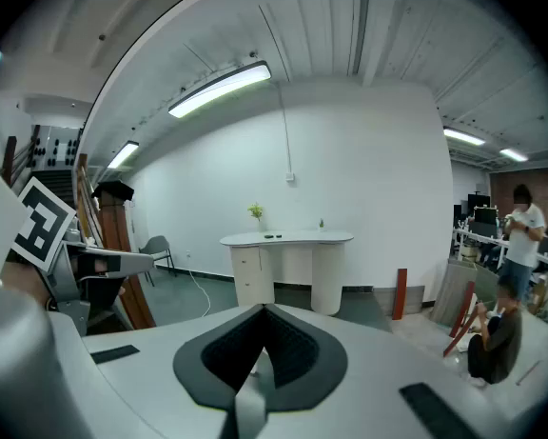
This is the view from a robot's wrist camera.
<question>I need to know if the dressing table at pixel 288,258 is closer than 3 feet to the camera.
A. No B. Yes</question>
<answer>A</answer>
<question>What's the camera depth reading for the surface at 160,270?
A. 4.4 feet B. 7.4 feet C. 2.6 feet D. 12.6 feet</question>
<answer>B</answer>
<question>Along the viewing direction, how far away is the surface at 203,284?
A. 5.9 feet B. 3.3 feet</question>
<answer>A</answer>
